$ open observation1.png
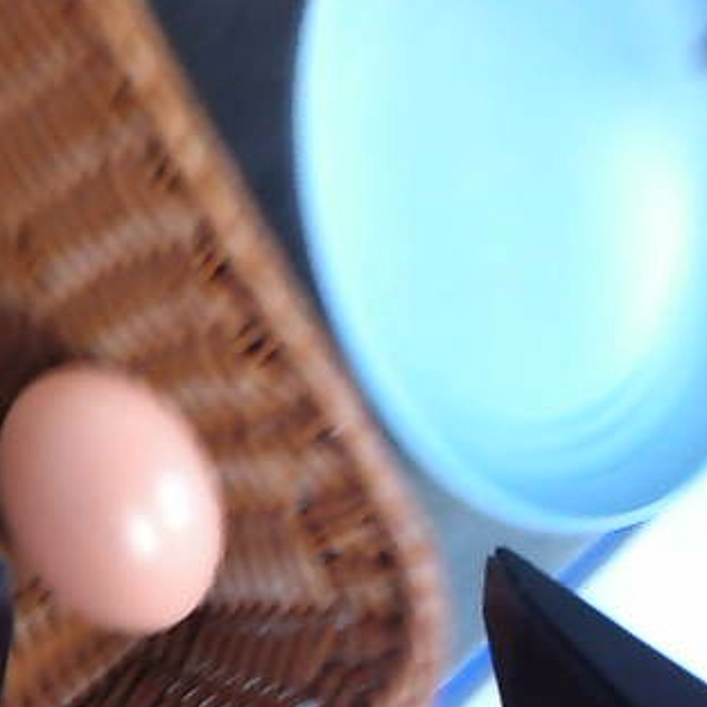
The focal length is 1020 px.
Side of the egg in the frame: left.
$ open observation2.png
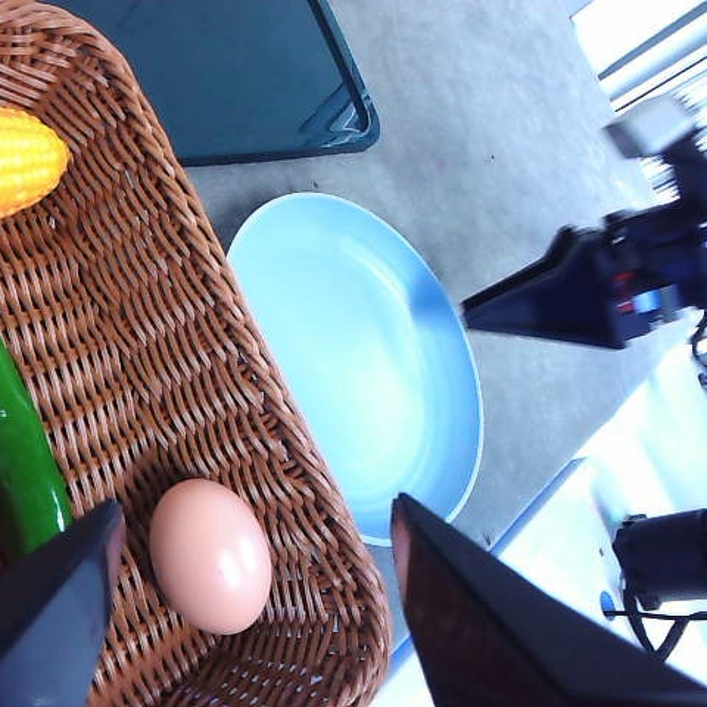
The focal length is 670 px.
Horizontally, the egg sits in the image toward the left.
